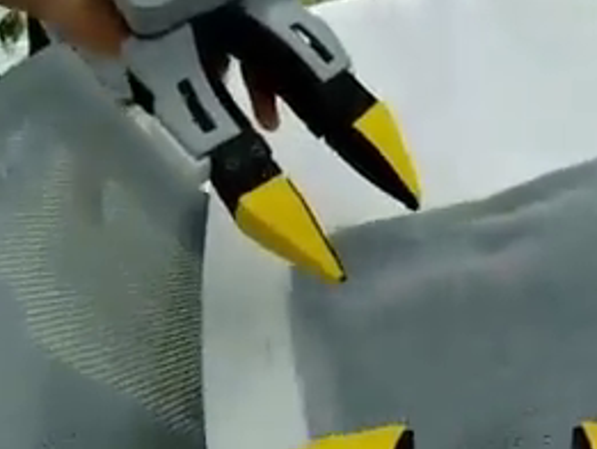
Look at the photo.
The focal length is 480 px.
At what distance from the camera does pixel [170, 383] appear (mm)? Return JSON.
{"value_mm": 232}
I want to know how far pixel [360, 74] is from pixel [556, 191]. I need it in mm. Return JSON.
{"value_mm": 266}
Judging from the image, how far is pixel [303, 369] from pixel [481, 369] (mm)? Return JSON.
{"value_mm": 81}
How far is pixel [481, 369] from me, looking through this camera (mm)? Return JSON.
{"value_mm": 184}
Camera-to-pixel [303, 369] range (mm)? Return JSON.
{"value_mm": 219}
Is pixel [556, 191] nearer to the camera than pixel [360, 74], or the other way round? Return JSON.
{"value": "pixel [556, 191]"}
